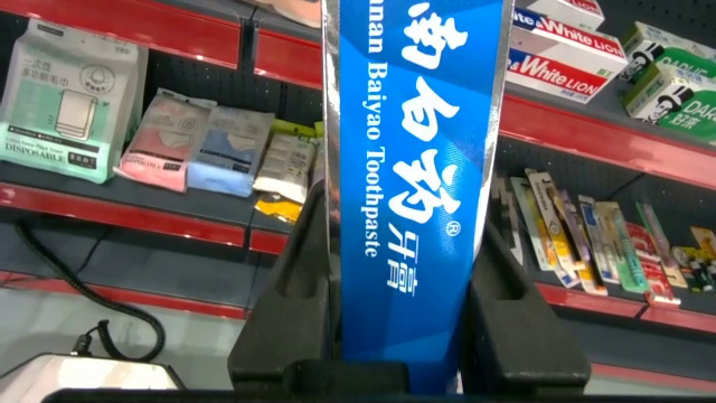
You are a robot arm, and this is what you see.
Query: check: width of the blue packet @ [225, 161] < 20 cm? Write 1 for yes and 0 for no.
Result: 1
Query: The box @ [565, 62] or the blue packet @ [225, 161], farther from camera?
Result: blue packet
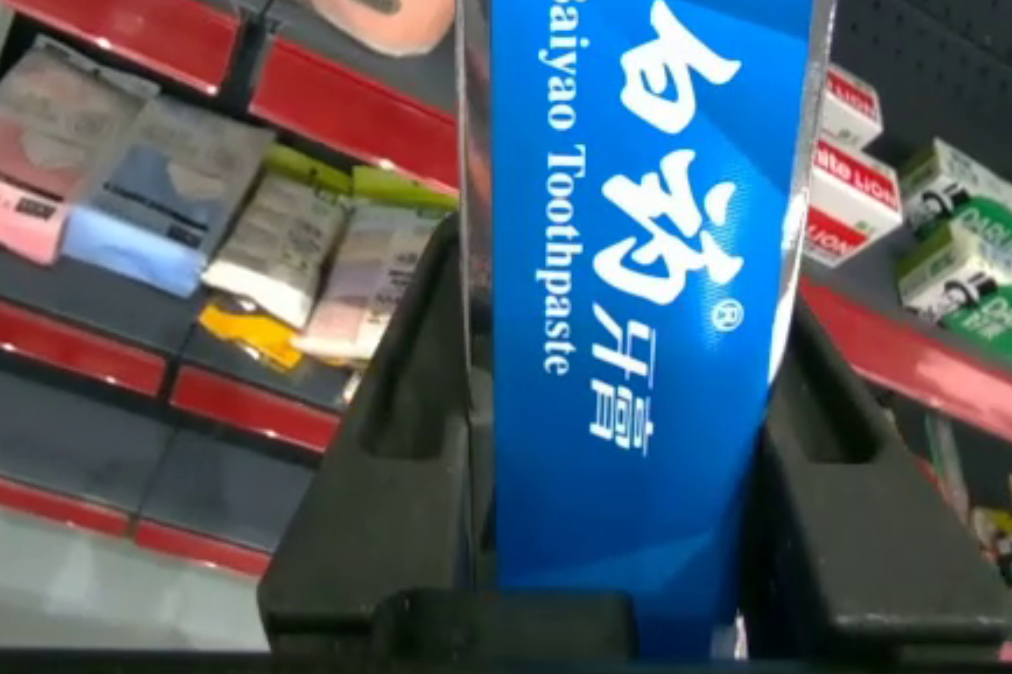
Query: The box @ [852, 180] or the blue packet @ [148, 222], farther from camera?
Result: blue packet
